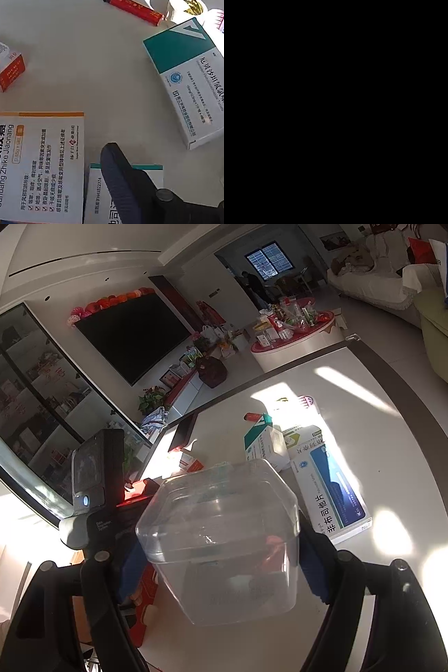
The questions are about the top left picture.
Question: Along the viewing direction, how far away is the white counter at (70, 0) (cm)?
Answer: It's about 28 centimeters away.

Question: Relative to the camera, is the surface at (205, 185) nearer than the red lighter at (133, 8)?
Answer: Yes.

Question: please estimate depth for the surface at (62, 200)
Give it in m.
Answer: The surface at (62, 200) sits about 0.13 meters away.

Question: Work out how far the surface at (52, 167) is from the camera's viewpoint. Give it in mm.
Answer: It's 142 millimeters away.

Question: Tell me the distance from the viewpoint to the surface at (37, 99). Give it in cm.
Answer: Depth: 21 centimeters.

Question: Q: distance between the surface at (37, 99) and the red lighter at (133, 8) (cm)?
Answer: Somewhere around 16 centimeters.

